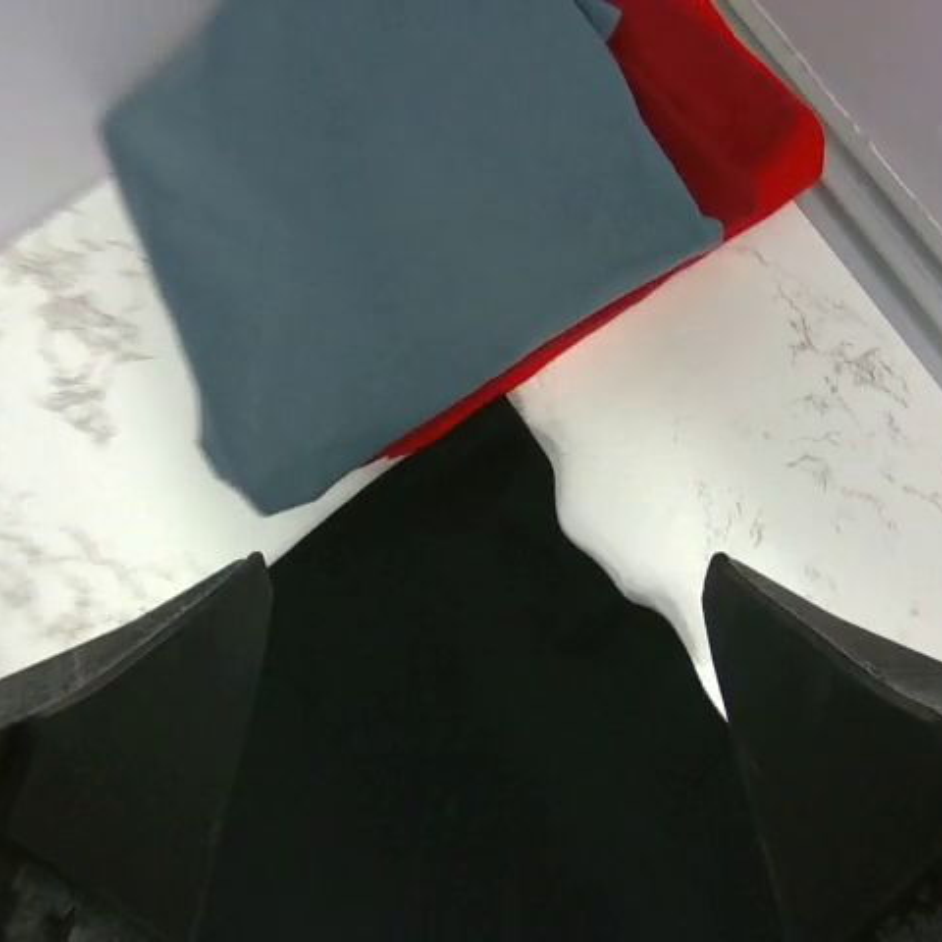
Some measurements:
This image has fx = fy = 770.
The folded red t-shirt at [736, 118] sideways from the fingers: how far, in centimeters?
11.4 cm to the right

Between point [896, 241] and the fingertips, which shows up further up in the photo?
point [896, 241]

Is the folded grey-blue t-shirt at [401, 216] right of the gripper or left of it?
left

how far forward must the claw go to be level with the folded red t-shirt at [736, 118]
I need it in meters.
about 0.266 m

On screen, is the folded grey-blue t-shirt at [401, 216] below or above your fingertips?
above

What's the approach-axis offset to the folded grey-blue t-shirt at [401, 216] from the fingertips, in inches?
about 7.9 in

